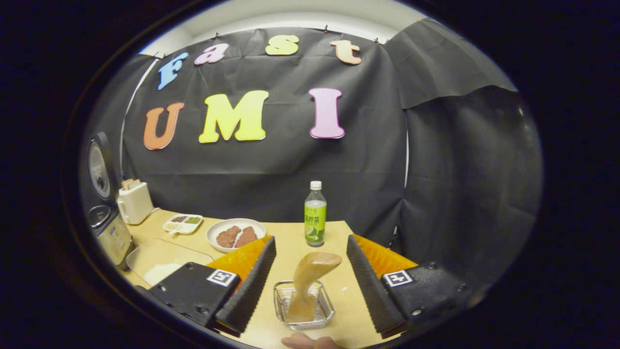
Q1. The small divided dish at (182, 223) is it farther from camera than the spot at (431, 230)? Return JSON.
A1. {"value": false}

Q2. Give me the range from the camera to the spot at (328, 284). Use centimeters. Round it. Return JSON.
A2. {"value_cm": 25}

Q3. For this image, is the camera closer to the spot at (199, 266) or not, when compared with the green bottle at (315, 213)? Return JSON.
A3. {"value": true}

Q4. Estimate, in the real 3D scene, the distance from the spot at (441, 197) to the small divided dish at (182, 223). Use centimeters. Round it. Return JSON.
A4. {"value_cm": 109}

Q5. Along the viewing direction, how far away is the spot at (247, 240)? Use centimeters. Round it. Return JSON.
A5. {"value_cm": 41}

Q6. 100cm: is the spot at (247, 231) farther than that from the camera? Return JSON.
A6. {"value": false}

